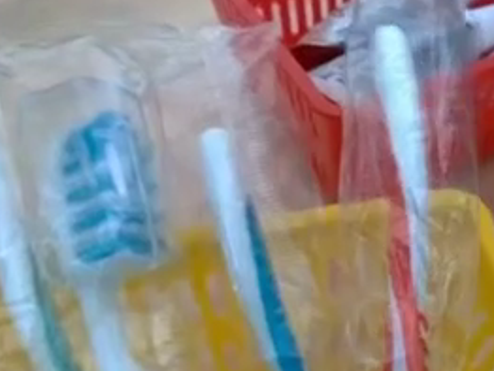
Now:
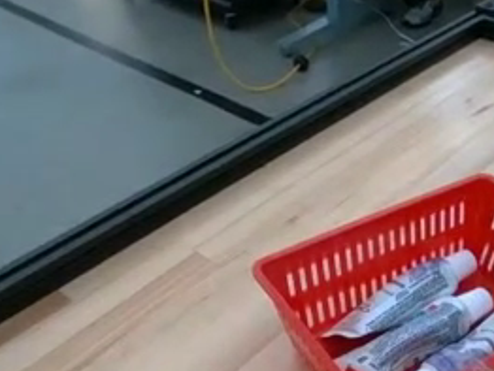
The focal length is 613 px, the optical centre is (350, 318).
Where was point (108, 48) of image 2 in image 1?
out of view
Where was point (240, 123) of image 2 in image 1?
out of view
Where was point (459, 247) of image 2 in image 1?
out of view
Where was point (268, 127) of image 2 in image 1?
out of view
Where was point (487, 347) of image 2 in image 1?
out of view
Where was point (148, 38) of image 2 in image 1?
out of view
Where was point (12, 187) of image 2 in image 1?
out of view
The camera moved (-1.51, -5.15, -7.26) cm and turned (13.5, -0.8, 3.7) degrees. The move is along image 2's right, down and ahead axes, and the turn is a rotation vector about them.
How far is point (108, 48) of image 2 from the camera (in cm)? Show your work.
Match in image 1: out of view, so can't triangulate
Depth by eye ≈ 261.6 cm
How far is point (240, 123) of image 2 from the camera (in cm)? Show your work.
Match in image 1: out of view, so can't triangulate
Depth by eye ≈ 216.3 cm
